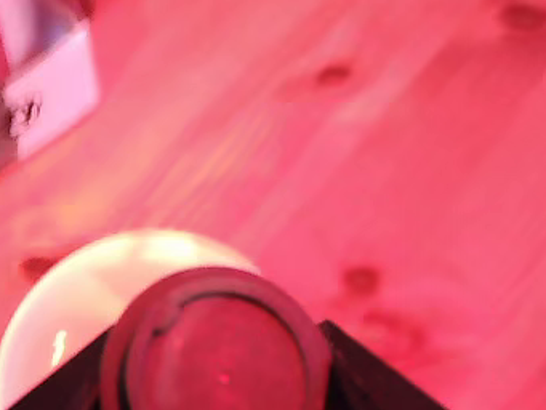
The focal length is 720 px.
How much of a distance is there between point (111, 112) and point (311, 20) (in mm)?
115

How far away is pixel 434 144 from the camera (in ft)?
1.11

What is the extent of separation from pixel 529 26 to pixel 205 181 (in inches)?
7.50

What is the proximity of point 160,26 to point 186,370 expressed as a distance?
27.3cm

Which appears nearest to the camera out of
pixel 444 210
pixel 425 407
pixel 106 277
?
pixel 425 407

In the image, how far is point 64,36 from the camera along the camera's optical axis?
0.27 m

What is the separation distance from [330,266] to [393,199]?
0.04 meters

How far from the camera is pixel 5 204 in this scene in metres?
0.29

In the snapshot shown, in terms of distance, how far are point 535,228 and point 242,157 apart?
5.06 inches

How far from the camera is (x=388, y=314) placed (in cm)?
29.7

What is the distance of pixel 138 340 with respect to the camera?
0.350 feet

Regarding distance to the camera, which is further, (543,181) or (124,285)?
(543,181)

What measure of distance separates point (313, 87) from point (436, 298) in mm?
113

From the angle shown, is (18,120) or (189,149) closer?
(18,120)

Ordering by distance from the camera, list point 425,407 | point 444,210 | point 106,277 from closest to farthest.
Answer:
point 425,407 → point 106,277 → point 444,210

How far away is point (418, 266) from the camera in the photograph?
12.16 inches

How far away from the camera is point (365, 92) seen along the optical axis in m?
0.35

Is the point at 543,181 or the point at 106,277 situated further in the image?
the point at 543,181

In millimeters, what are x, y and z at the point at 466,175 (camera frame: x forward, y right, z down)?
(334, 85, -13)

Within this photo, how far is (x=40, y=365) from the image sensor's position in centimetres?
20.4

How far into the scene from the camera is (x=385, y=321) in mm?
295

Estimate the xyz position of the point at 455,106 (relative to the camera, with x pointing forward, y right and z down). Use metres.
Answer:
(0.352, 0.085, -0.047)

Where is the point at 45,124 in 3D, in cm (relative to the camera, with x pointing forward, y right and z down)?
(29.5, -9.5, -3.4)
